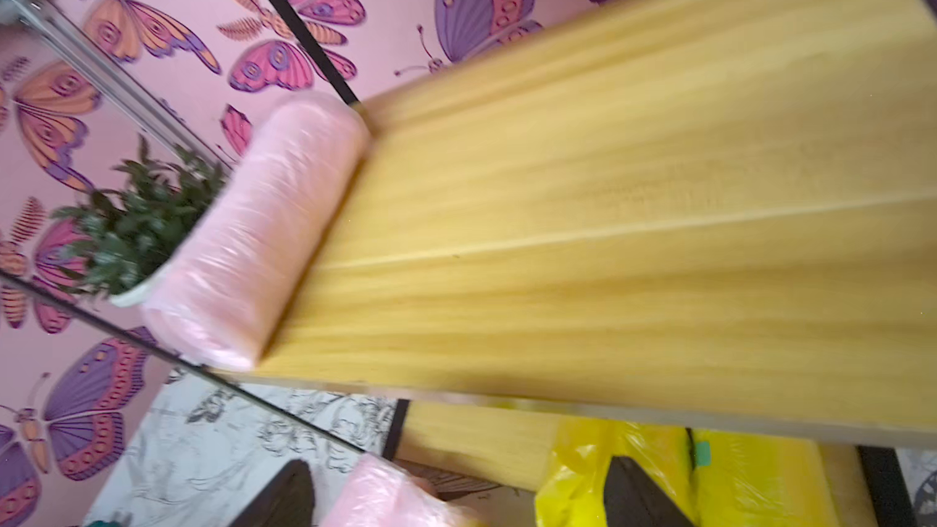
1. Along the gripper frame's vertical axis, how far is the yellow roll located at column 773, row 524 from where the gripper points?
8.2cm down
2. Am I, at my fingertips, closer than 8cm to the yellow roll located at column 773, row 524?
nope
